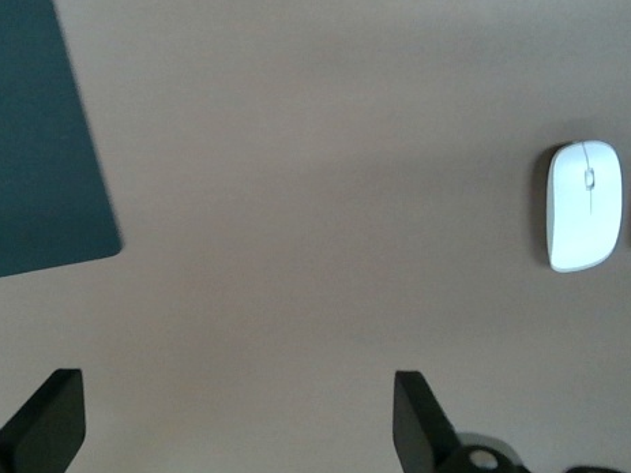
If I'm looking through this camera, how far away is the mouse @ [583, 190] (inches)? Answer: Roughly 16.3 inches.
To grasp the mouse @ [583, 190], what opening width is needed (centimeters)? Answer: Probably around 6.1 centimeters.
